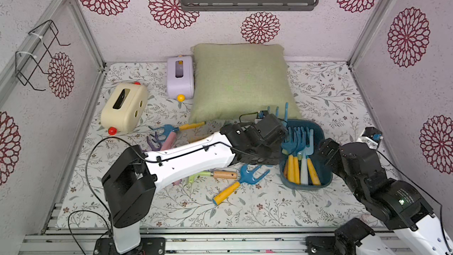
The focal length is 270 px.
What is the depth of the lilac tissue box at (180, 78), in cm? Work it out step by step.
Edge pixels: (167, 78), (193, 78)
Actual span: about 10.8 cm
Span in the image = 193 - 167 = 26 px
Depth = focal length * actual span / span in the image = 270 * 10.8 / 26 = 112.2 cm
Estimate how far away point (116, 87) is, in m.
1.030
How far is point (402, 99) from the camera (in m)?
0.972
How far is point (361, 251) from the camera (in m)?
0.625
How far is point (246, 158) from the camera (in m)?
0.585
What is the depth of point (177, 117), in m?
1.055
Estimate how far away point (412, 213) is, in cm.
47.2
